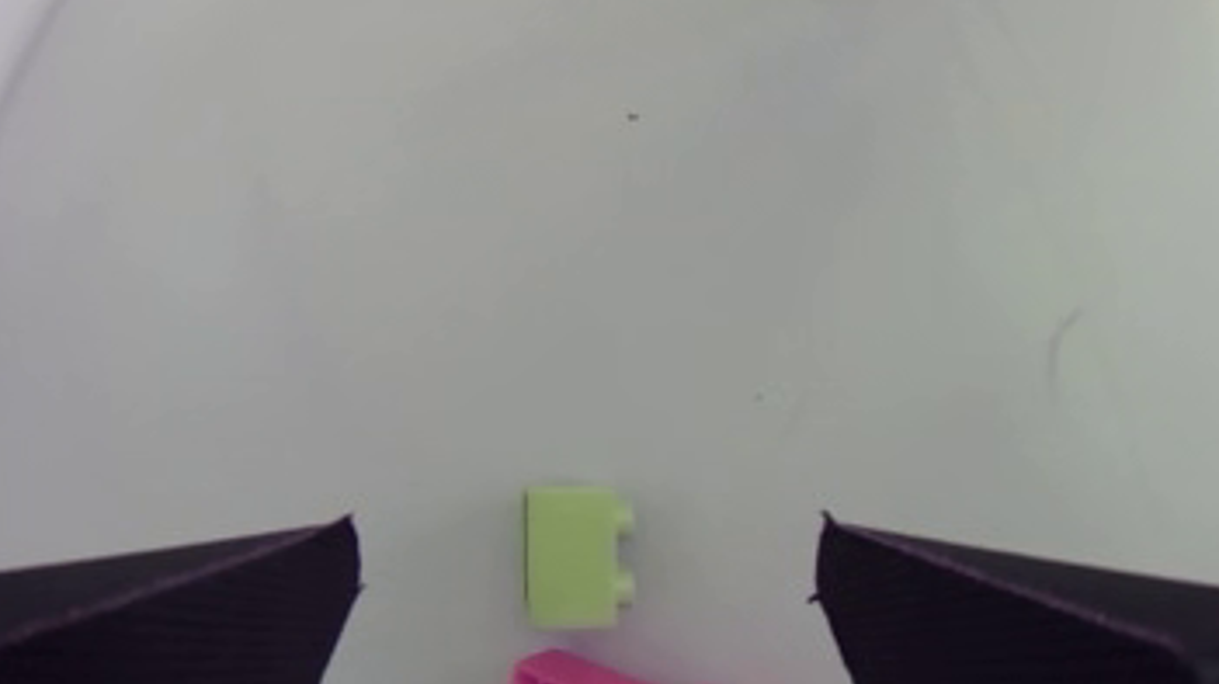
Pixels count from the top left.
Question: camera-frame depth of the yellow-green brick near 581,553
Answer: 16.5cm

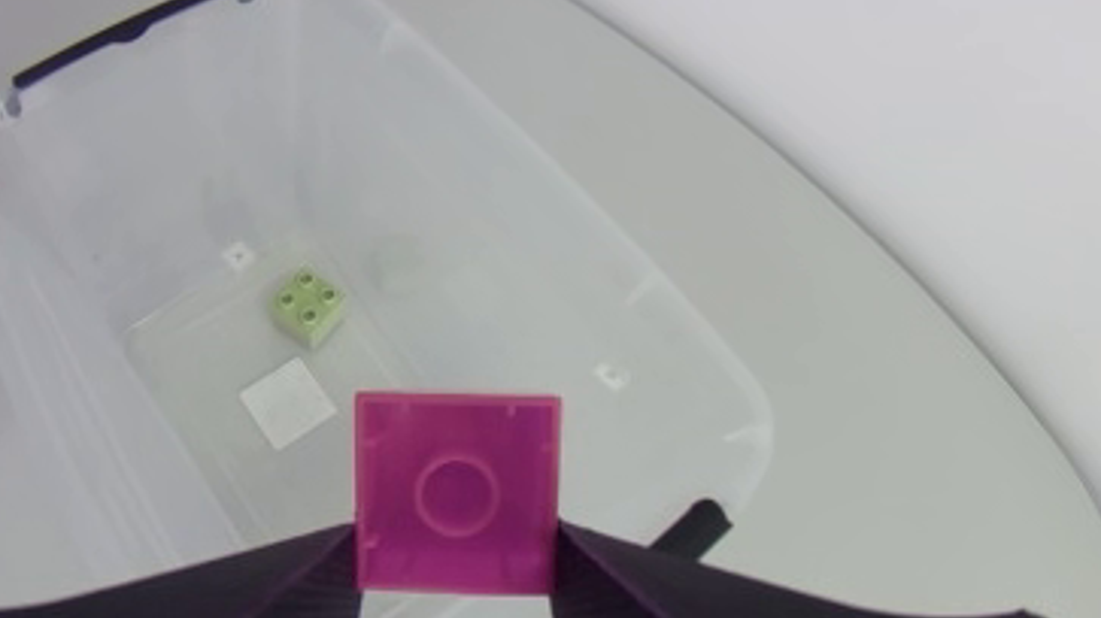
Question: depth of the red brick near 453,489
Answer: 10.1cm

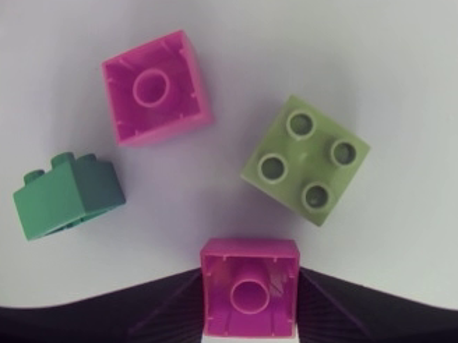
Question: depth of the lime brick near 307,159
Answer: 9.9cm

